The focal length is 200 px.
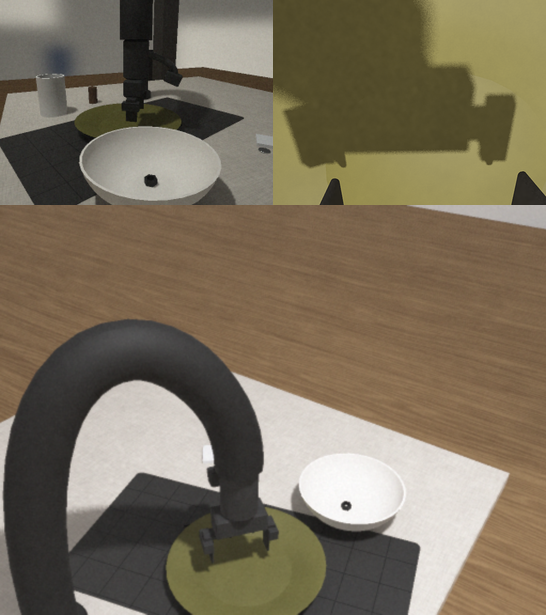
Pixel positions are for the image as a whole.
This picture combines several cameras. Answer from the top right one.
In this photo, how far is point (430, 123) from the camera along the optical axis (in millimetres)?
109

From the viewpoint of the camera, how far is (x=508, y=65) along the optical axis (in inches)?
3.71

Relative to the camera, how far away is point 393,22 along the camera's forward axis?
0.081 metres

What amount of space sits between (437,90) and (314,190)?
3.82 inches

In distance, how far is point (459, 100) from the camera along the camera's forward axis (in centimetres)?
10.4

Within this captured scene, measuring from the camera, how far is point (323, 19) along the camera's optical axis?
77mm

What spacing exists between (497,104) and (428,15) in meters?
0.059

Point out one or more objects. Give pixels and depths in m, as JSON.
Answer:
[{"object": "plate", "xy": [408, 100], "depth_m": 0.104}]

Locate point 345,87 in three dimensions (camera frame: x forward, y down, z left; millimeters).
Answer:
(97, -8, 32)

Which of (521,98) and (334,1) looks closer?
(334,1)

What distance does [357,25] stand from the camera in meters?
0.080

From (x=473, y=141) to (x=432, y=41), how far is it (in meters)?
0.061

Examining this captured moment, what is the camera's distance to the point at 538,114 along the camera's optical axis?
0.351 feet

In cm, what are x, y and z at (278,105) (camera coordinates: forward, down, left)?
(9.3, 0.2, 6.2)

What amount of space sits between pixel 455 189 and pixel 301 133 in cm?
9.7

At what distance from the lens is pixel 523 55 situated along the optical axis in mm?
90

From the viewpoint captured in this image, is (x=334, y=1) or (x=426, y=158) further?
(x=426, y=158)

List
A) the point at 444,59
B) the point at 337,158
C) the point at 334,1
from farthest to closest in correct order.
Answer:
the point at 337,158 → the point at 444,59 → the point at 334,1
